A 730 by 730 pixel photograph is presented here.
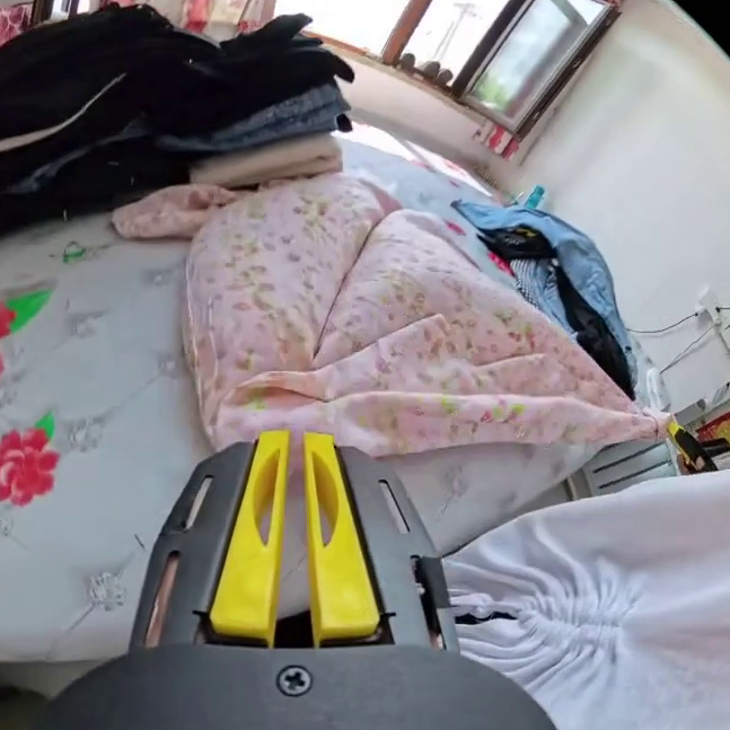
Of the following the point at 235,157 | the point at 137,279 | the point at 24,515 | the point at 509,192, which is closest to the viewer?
the point at 24,515

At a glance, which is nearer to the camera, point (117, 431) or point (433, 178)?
point (117, 431)

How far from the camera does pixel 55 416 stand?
0.190m

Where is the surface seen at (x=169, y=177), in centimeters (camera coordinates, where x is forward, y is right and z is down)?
(43.8, -30.9, -34.3)

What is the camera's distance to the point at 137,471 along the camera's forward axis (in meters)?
0.203

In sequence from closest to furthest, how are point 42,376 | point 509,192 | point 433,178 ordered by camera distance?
1. point 42,376
2. point 433,178
3. point 509,192

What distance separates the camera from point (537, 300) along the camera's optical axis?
850 millimetres

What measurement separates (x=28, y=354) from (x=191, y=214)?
30.7cm

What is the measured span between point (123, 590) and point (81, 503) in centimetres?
7.9

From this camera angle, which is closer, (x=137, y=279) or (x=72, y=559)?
(x=72, y=559)

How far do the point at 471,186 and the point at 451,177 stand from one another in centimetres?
16.6

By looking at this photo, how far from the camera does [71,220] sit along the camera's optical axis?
0.325 metres

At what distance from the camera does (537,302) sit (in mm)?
846

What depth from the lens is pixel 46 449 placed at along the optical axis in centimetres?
17.0

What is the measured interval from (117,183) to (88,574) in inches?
19.91

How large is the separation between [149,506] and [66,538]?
0.077 m

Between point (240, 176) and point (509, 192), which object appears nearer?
point (240, 176)

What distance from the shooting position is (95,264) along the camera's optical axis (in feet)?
0.991

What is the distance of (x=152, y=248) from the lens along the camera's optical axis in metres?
0.359

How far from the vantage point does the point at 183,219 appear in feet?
1.328

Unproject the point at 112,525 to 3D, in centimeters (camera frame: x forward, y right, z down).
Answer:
(16.7, -19.0, 11.5)

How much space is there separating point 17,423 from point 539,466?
66.4 cm

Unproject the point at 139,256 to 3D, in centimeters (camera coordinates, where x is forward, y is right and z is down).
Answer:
(34.1, -28.3, -15.8)
